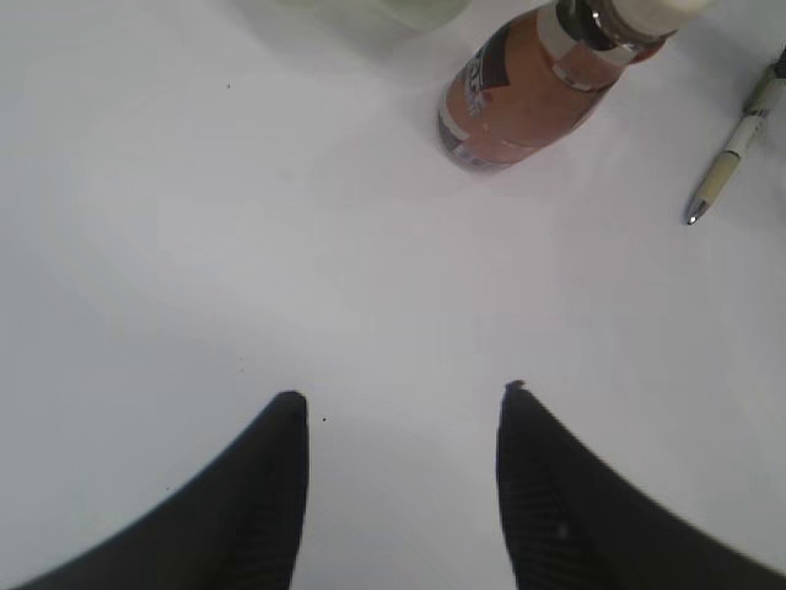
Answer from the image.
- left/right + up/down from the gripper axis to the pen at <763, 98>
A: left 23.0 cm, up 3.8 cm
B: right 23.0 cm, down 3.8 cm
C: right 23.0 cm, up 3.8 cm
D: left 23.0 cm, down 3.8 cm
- C
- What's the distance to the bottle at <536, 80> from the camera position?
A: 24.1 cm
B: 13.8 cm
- A
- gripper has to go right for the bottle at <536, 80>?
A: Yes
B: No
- A
